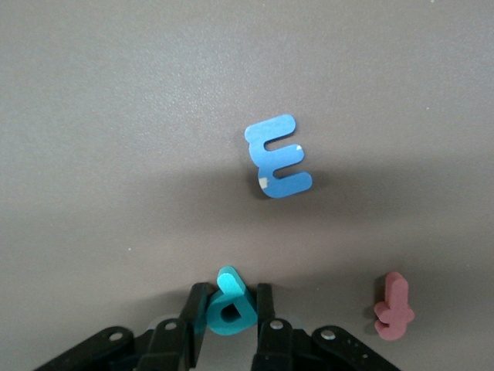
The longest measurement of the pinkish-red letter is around 3.5 centimetres.
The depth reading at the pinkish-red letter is 15.0 centimetres.
